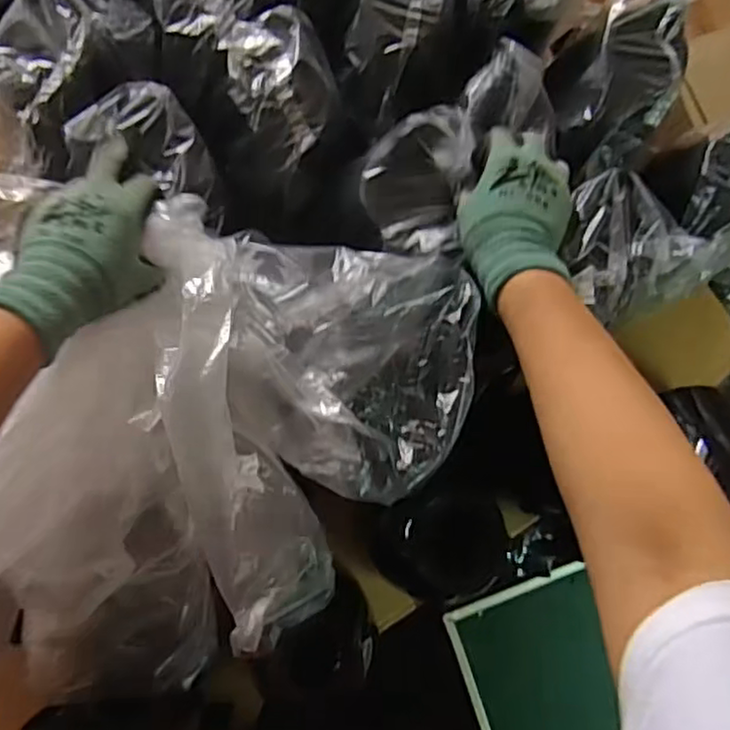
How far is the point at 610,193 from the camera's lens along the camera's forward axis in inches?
23.52

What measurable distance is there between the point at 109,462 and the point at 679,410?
21.79 inches

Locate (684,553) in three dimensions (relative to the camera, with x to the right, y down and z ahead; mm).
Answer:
(145, 87, 320)

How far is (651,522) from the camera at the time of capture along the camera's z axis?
33.0 centimetres

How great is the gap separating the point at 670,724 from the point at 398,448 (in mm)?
258

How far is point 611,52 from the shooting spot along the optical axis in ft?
2.030

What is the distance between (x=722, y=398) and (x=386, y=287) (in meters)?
0.389

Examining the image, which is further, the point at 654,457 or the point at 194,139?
the point at 194,139

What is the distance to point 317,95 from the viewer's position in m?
0.585

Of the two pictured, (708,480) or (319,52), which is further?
(319,52)

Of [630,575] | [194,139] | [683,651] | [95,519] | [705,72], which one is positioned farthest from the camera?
[705,72]

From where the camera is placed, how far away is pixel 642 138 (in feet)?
2.159

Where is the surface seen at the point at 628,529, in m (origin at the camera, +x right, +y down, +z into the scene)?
(0.127, 0.080, 0.337)

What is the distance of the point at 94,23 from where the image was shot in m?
0.564

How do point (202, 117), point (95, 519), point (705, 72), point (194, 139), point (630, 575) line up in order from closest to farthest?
point (630, 575) → point (95, 519) → point (194, 139) → point (202, 117) → point (705, 72)

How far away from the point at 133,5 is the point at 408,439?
1.447 feet

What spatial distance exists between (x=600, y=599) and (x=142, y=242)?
1.162ft

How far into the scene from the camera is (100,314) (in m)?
0.427

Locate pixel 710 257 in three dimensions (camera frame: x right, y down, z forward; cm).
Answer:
(30.5, -9.5, 63.0)

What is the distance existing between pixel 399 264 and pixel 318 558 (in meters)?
0.229

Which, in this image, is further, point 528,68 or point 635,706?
point 528,68

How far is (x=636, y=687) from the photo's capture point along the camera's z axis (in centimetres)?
29.7

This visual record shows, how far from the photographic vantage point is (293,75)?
1.877 feet
